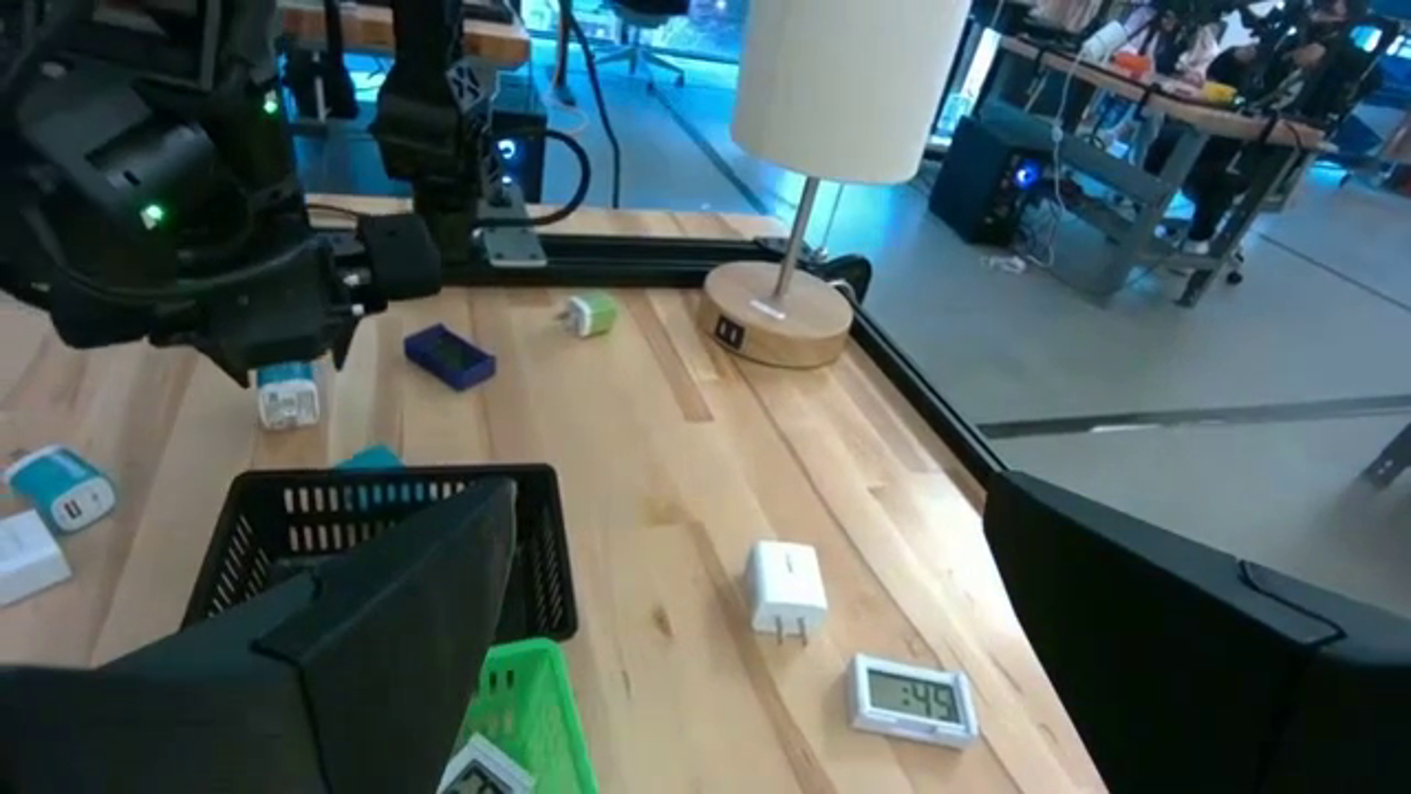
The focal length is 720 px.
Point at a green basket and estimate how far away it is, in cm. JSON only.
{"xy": [521, 713], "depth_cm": 31.4}
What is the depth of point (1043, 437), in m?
2.203
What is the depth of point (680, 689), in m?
0.361
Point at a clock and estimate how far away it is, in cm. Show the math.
Position in the image: (909, 702)
Edges: (848, 689), (975, 714)
Span in pixels = √((975 − 848)² + (714 − 689)²) = 129 px
True span ≈ 6.5 cm
Distance from the camera = focal length × true span / span in pixels = 720 × 6.5 / 129 = 36.3 cm
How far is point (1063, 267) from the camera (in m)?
3.388
